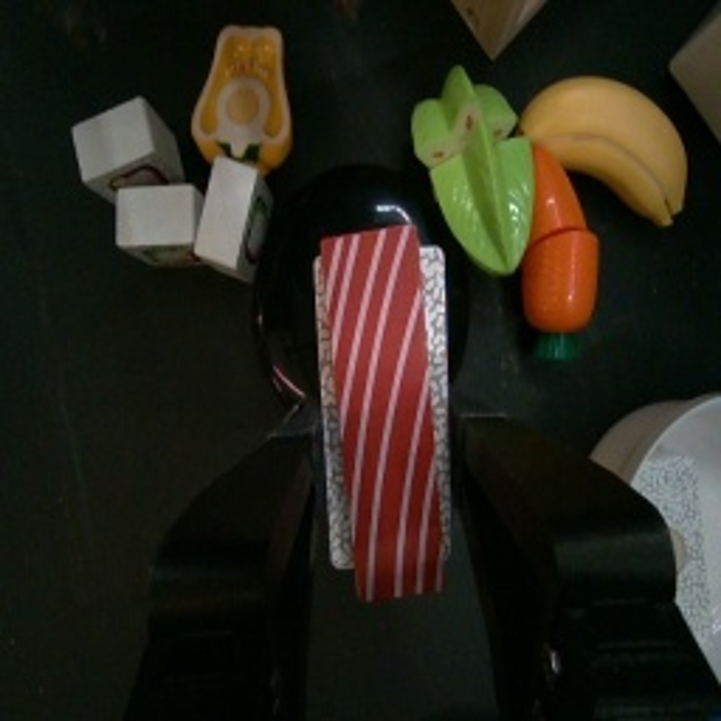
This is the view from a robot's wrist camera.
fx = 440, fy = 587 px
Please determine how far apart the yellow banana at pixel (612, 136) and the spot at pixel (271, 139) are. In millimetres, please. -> 169
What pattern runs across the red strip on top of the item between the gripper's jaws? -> It has pale diagonal stripes.
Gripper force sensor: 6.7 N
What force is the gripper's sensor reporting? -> The gripper's force sensor reports 6.7 N.
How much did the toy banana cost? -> Can't tell from the photo.
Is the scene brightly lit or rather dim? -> The scene is rather dim, with dark surroundings.
